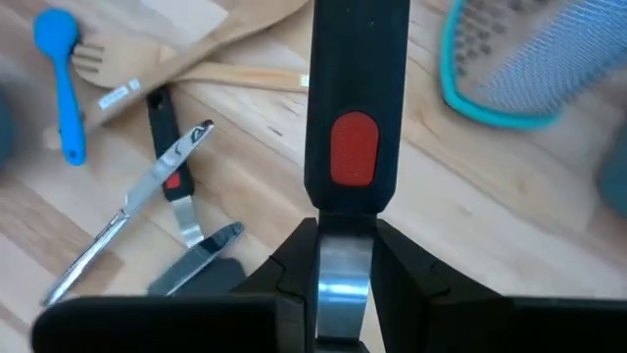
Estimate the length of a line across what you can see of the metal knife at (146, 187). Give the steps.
Physical size ≈ 22.1 cm
Opposite edges: (42, 303), (208, 119)
Apparent size = √((208 − 42)² + (303 − 119)²) = 248 px
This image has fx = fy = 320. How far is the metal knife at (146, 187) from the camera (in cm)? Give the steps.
Distance from the camera = focal length × physical size / apparent size = 320 × 22.1 / 248 = 28.5 cm
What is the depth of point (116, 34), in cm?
33.8
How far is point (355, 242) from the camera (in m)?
0.095
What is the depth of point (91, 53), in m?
0.328
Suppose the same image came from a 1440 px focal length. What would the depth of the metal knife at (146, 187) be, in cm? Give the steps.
Distance from the camera = focal length × physical size / apparent size = 1440 × 22.1 / 248 = 128.3 cm
